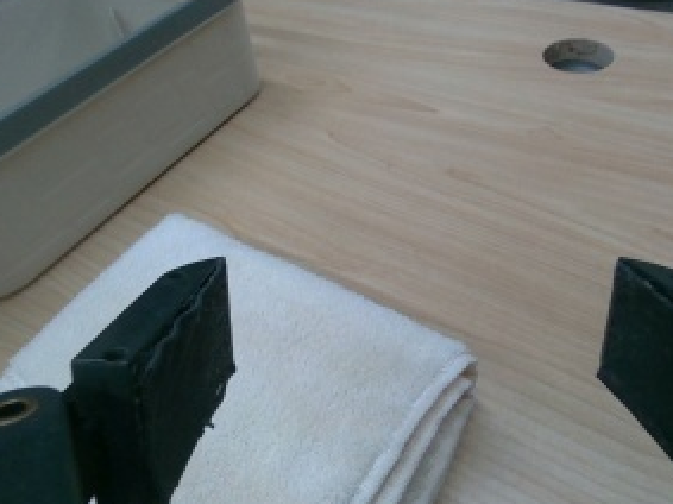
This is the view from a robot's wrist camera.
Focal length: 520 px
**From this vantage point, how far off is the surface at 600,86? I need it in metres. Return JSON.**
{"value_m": 0.334}

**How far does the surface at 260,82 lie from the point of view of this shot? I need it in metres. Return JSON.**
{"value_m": 0.392}

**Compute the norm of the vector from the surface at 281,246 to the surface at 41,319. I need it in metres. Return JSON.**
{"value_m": 0.131}

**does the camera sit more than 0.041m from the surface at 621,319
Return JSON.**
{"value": true}

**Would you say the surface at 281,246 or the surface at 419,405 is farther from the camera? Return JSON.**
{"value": "surface at 281,246"}

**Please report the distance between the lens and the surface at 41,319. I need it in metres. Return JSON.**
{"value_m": 0.281}

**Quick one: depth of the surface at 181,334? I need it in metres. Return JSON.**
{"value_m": 0.077}

